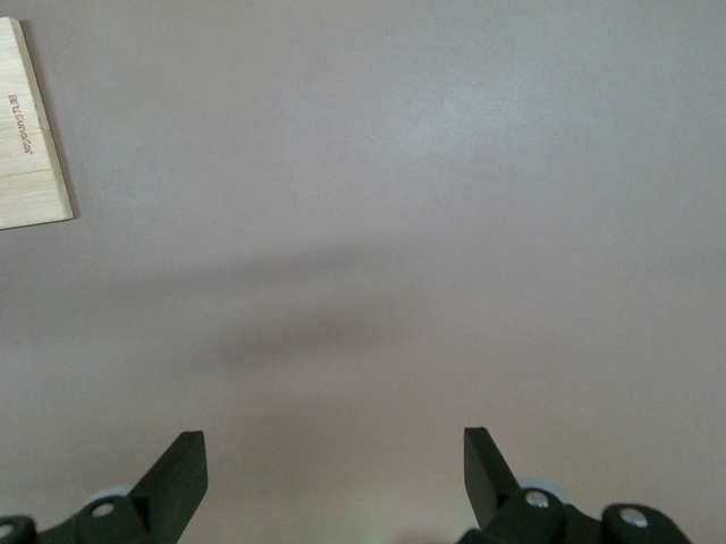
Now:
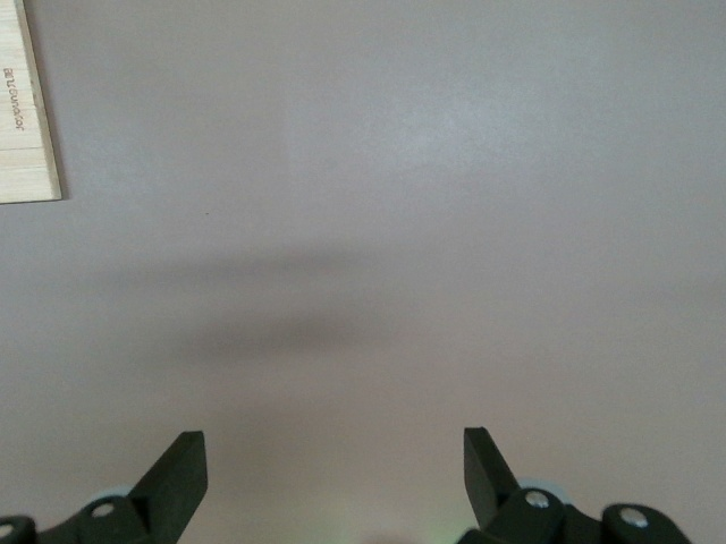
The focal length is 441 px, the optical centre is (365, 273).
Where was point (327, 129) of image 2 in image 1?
[326, 127]
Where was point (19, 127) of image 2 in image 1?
[28, 151]
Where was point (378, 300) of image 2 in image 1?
[391, 296]
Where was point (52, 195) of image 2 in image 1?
[64, 215]
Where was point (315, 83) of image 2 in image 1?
[311, 81]
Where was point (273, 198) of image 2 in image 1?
[279, 201]
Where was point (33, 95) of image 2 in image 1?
[38, 119]
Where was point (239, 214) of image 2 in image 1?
[246, 219]
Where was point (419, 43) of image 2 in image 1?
[413, 31]
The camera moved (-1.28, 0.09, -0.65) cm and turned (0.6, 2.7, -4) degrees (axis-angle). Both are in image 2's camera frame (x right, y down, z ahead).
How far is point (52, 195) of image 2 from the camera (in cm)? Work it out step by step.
Same point in image 1: (64, 215)
Lens distortion: small
Corrected for the turn = (64, 215) rotated by (-0.6, -2.7, 4) degrees = (38, 196)
Disparity in x = 38 - 52 = -14 px
Pixels from centre = 38 - 365 = -327 px
Depth = (focal length · move right - pixels from centre · move ahead) / disparity = (441 · (-1.28) - (-327) · (-0.65)) / (-14) = (-564.48 - 212.55) / (-14) = -777.03 / (-14) = 55.5 cm
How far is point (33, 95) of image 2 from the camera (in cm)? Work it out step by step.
Same point in image 1: (38, 119)
Lens distortion: small
Corrected for the turn = (38, 119) rotated by (-0.6, -2.7, 4) degrees = (18, 95)
Disparity in x = 18 - 33 = -15 px
Pixels from centre = 18 - 365 = -347 px
Depth = (focal length · move right - pixels from centre · move ahead) / disparity = (441 · (-1.28) - (-347) · (-0.65)) / (-15) = (-564.48 - 225.55) / (-15) = -790.03 / (-15) = 52.7 cm
